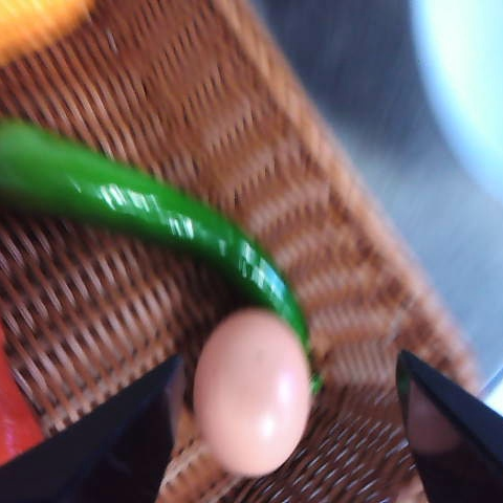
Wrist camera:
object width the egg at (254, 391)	4 centimeters.
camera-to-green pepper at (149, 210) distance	17 centimeters.
